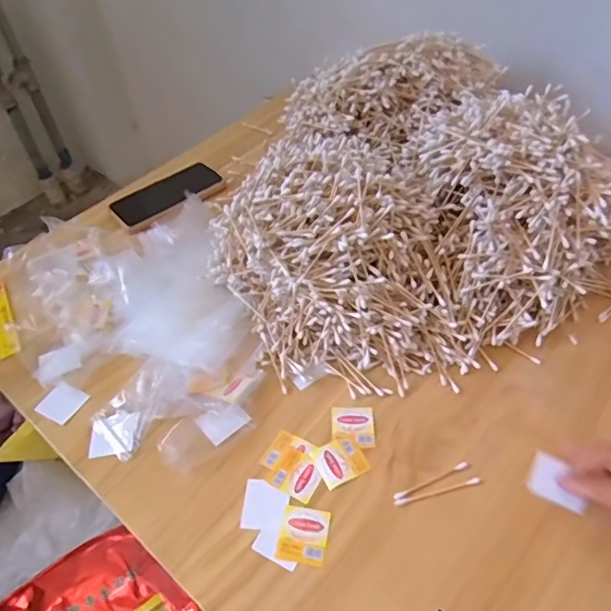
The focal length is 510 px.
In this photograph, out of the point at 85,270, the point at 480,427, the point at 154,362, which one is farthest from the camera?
the point at 85,270

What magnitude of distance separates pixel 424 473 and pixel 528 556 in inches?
3.85

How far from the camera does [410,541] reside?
15.91 inches

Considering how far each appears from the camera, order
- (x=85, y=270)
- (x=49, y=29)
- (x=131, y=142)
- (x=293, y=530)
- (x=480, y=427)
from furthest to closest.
1. (x=131, y=142)
2. (x=49, y=29)
3. (x=85, y=270)
4. (x=480, y=427)
5. (x=293, y=530)

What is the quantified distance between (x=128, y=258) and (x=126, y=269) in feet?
0.06

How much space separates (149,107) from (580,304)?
1514 mm

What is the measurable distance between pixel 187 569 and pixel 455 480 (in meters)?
0.23

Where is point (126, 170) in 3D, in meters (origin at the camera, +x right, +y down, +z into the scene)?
(-0.647, -0.485, 1.839)

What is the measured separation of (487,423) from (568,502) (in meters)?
0.09

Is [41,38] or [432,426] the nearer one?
[432,426]

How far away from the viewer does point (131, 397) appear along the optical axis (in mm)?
511

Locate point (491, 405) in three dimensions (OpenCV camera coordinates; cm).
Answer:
(17.8, 9.6, 48.9)

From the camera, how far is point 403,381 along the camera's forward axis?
50.5 cm

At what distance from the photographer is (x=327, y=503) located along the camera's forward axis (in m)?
0.43

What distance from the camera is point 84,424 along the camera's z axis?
19.93 inches

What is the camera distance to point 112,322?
0.60 metres

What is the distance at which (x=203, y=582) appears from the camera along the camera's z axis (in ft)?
1.30

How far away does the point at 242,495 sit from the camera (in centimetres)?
44.5

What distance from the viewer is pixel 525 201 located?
19.92 inches

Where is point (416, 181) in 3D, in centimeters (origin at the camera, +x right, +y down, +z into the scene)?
(12.5, -13.9, 57.5)

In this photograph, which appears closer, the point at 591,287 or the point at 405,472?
the point at 405,472

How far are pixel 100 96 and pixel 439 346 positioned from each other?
1541 mm

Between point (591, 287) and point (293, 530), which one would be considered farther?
point (591, 287)
